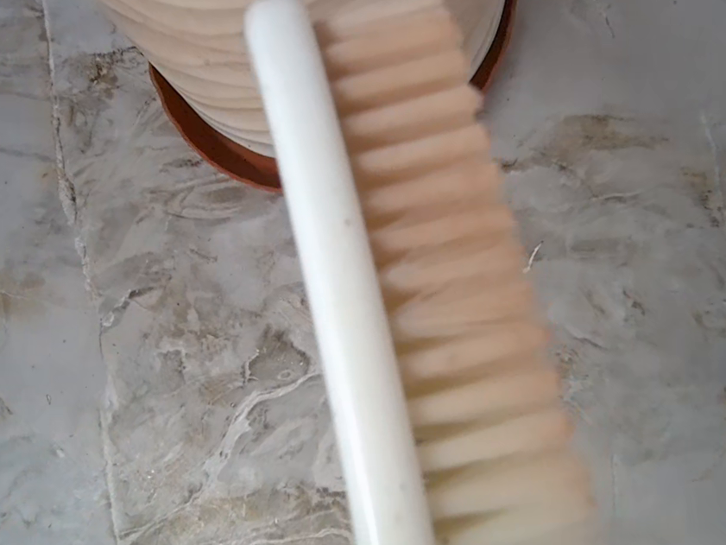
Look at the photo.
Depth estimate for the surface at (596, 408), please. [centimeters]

29.0

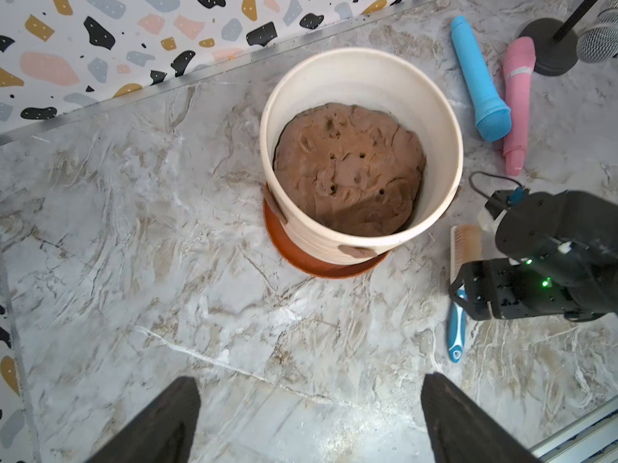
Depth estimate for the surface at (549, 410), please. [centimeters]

36.6

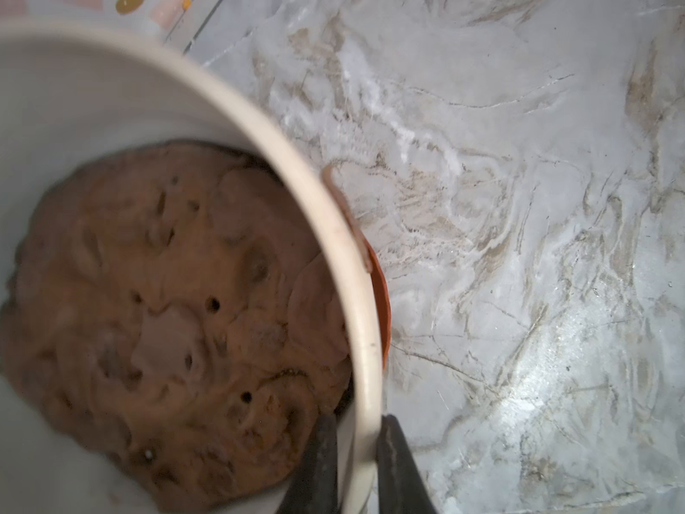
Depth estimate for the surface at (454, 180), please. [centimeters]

24.0

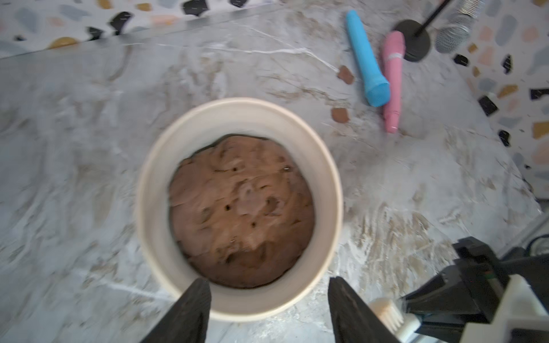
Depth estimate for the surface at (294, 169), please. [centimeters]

27.2

